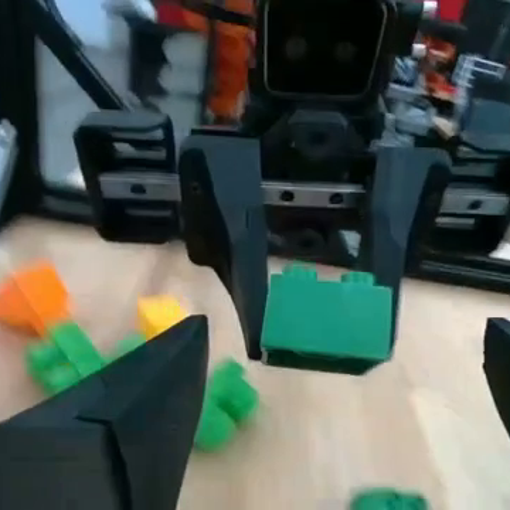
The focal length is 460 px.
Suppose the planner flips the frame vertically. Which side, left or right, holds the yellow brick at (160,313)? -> left
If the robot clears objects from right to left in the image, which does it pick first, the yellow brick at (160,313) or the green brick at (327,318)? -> the green brick
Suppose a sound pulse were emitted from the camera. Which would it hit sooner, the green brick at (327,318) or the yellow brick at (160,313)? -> the green brick
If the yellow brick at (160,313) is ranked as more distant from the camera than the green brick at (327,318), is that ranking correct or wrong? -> correct
